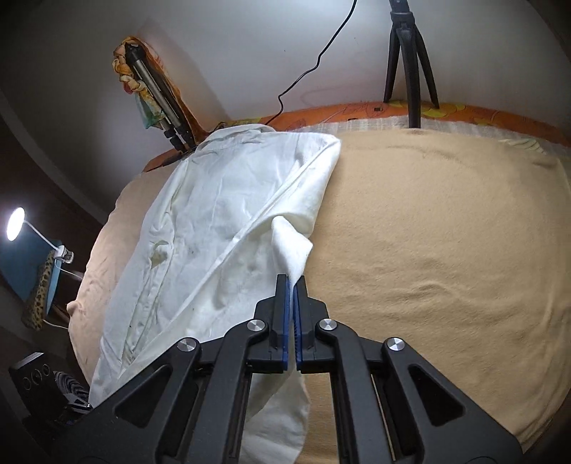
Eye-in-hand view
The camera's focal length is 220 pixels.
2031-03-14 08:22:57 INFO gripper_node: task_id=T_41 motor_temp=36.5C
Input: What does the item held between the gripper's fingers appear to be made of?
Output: It appears to be made of woven fabric.
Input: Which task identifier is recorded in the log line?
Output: T_41
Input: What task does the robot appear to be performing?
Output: Handling or folding a garment
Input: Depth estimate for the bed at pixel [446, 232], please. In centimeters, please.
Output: Looks like 16.4 centimetres.
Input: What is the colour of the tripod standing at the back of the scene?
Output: Black
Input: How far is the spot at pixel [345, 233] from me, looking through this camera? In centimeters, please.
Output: Maybe 20.5 centimetres.
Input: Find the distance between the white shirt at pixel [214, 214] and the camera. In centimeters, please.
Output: Close to 28.0 centimetres.
